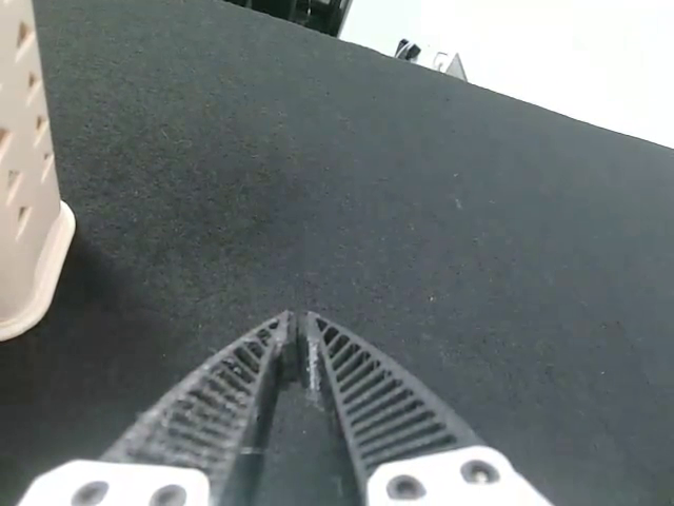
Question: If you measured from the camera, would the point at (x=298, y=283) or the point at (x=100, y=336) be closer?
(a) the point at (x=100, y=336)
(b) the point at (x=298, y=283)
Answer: (a) the point at (x=100, y=336)

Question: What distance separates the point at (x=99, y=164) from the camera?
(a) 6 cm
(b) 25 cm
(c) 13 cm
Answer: (b) 25 cm

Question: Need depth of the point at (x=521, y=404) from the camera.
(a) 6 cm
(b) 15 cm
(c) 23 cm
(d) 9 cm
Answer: (c) 23 cm

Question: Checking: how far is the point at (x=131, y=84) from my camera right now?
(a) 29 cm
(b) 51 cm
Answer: (a) 29 cm

